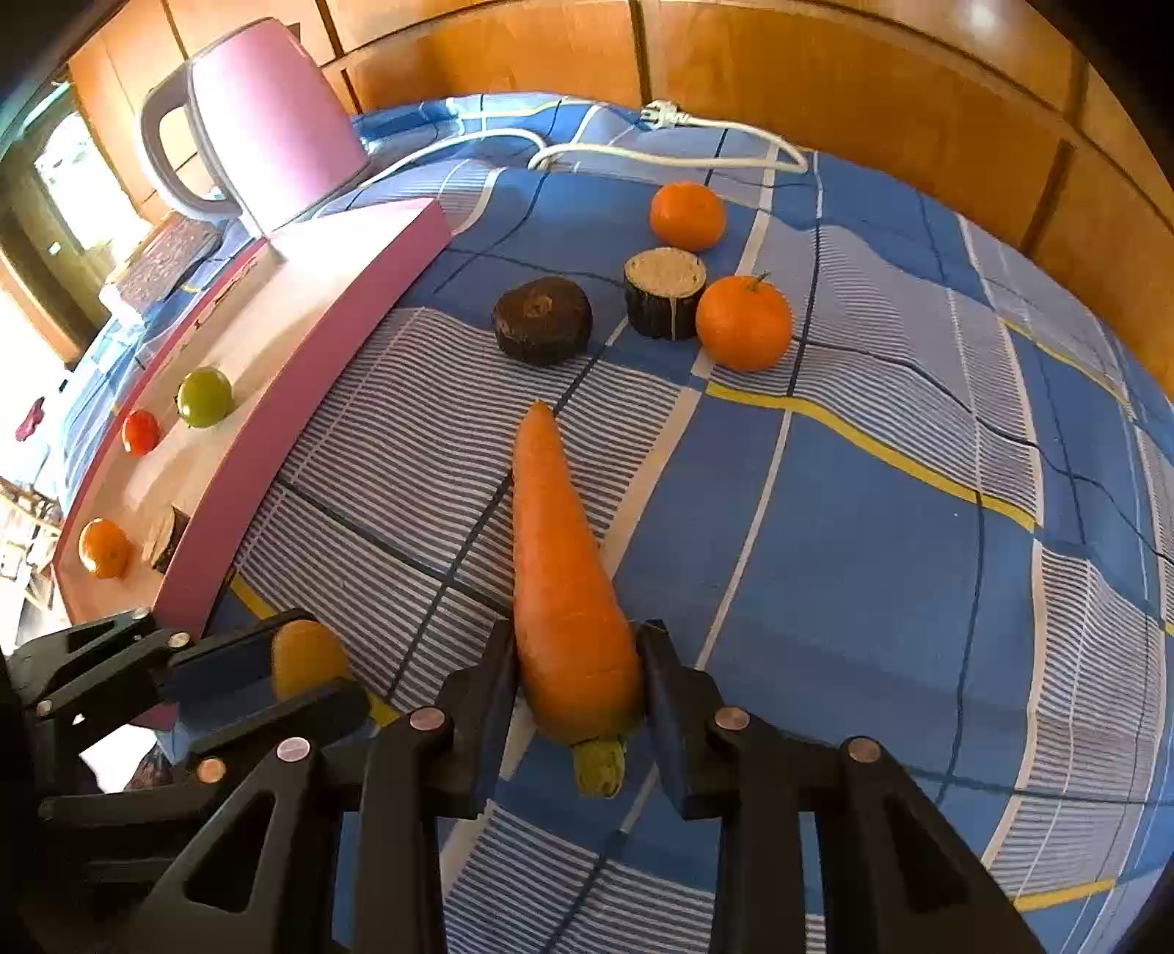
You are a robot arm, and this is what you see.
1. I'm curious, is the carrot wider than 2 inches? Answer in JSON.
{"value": false}
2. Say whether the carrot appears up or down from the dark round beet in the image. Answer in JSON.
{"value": "down"}
